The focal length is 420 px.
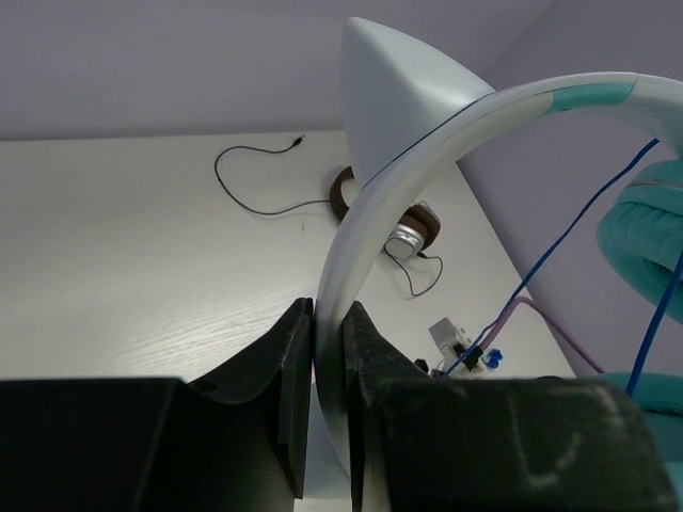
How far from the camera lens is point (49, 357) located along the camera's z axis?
43.8 centimetres

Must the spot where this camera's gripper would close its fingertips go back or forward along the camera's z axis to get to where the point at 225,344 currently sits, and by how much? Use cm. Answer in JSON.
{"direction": "forward", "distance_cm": 38.4}

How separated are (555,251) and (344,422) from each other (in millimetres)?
829

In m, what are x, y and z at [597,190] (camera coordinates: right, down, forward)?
(0.457, -0.130, 0.749)

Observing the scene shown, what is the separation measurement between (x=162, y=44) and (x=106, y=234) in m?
0.24

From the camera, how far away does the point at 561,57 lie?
2.453 feet

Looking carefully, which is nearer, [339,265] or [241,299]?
[339,265]

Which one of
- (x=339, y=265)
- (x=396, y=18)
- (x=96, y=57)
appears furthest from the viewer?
(x=396, y=18)

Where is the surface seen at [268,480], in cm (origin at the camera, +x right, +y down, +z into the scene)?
(-1.3, 3.6, 6.8)

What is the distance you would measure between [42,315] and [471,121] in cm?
50.8

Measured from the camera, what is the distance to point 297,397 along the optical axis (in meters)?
0.09

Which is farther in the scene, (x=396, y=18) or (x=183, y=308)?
(x=396, y=18)

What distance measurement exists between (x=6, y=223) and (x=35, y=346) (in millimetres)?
152

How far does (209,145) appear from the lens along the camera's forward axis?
0.66 meters

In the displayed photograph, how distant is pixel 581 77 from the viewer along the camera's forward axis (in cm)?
11.4

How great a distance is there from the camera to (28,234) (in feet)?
1.58

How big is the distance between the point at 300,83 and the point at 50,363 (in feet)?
1.67

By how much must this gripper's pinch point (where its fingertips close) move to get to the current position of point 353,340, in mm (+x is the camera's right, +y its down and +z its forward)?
(8, 3, -47)

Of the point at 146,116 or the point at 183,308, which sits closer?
the point at 183,308

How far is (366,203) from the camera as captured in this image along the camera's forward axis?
117mm

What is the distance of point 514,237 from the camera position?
896 mm

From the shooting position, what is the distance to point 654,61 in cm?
64.5

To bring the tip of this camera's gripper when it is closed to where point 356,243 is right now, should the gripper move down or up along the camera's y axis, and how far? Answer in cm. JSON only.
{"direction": "up", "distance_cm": 2.1}

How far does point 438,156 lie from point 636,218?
75mm

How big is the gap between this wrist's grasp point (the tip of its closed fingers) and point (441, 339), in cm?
29.0

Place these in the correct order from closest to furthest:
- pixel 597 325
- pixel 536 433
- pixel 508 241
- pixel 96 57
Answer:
1. pixel 536 433
2. pixel 96 57
3. pixel 597 325
4. pixel 508 241

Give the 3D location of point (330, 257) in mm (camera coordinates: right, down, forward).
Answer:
(-4, -1, 123)
